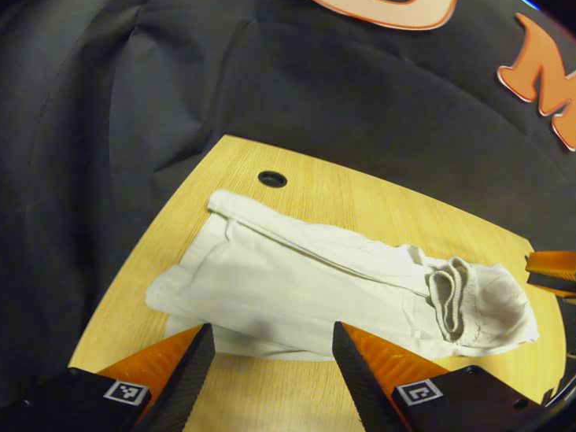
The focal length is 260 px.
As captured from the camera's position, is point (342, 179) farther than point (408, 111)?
Yes

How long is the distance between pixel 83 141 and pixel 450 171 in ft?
2.684

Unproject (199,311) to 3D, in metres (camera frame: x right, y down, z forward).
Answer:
(-0.100, 0.123, 0.254)

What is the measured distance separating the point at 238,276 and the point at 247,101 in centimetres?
44.1

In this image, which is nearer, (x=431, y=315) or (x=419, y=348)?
(x=419, y=348)

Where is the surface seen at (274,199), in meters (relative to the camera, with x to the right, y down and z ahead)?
(-0.025, -0.034, 0.455)

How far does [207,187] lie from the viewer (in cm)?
43.7

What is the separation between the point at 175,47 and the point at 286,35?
0.220 meters

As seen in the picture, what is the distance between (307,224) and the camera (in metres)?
0.407

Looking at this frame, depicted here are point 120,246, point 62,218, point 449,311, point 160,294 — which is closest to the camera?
point 160,294

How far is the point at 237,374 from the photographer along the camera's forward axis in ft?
0.679

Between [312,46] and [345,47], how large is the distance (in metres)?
0.063

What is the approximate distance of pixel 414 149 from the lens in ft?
1.691

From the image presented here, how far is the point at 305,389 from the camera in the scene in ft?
0.682

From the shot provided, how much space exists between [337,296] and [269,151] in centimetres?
43.0

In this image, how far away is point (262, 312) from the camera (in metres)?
0.275

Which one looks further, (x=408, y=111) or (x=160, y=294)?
(x=408, y=111)

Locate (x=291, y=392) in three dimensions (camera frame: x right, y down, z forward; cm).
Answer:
(0.8, 20.8, 20.2)

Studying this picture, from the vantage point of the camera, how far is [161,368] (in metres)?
0.082

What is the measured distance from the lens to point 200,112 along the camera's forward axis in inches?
18.35

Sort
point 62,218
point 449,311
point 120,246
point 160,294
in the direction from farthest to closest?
point 120,246
point 62,218
point 449,311
point 160,294

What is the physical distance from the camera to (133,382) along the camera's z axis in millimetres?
65

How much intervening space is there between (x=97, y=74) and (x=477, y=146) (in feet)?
2.618
